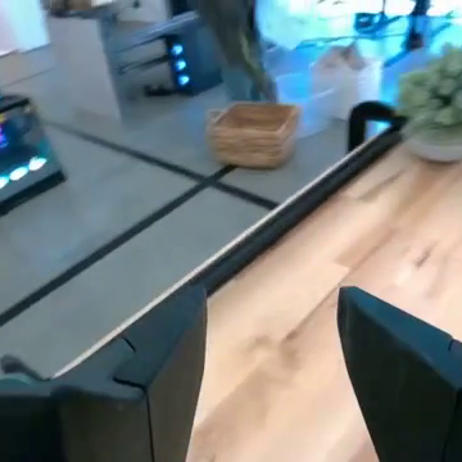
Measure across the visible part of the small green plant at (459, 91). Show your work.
Physical size ~ 11.3 cm
Opposite edges: (459, 48), (459, 140)
Size in the image = 140 - 48 = 92 px
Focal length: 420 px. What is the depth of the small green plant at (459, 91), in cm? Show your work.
Depth = focal length * physical size / size in the image = 420 * 11.3 / 92 = 51.6 cm
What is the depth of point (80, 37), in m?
2.936
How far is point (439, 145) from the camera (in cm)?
53.1
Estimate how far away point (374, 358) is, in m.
0.084
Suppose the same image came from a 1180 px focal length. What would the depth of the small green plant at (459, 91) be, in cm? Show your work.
Depth = focal length * physical size / size in the image = 1180 * 11.3 / 92 = 144.9 cm
